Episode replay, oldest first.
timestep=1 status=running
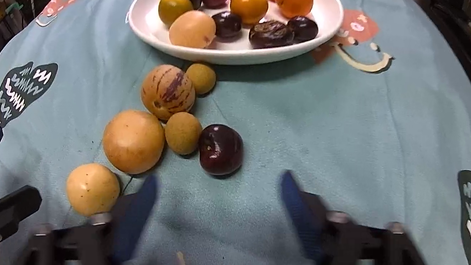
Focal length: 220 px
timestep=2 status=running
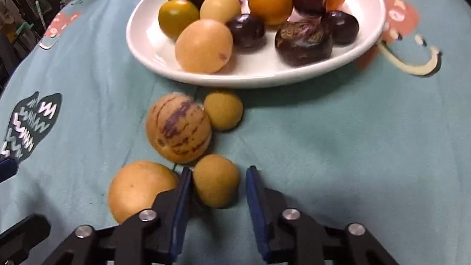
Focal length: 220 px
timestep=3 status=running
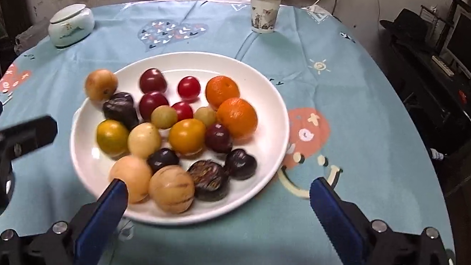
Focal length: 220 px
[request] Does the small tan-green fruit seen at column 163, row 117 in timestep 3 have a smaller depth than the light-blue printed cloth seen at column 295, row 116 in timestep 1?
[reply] No
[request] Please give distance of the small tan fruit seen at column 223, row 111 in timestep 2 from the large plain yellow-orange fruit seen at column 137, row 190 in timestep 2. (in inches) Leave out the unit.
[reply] 2.7
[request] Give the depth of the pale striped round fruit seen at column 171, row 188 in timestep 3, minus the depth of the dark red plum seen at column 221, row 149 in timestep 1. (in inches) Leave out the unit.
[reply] 1.4
